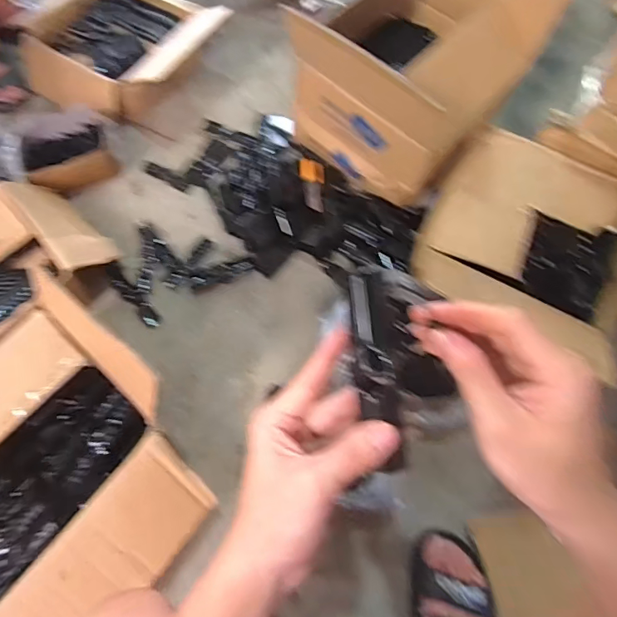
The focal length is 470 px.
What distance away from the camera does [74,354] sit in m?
0.683

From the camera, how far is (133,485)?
677 mm

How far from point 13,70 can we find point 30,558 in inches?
41.22

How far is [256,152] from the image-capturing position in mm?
1001

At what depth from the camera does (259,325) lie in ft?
2.912

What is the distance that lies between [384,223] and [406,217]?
0.044 metres

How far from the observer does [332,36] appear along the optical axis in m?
0.716

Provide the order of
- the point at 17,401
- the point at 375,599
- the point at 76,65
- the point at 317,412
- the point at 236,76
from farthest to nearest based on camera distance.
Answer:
the point at 236,76 > the point at 76,65 > the point at 375,599 > the point at 17,401 > the point at 317,412

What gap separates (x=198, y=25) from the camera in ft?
3.081

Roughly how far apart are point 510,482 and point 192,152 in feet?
3.013

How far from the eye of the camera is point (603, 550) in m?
0.316

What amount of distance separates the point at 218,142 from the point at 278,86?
225mm

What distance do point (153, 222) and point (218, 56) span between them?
1.643ft

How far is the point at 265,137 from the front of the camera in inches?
40.44

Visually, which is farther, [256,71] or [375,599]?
[256,71]

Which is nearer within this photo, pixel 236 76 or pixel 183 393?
pixel 183 393

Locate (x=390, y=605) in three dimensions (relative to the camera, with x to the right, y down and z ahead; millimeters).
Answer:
(103, 404, 773)

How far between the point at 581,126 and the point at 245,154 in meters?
0.639

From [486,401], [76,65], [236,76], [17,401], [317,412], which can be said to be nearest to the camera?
[486,401]

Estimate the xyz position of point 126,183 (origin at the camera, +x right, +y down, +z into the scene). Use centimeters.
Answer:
(-41.1, -28.3, 97.6)

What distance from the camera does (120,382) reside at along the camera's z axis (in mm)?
687

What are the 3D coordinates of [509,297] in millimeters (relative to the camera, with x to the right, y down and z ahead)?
(283, -27, 740)

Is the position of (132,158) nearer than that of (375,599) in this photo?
No
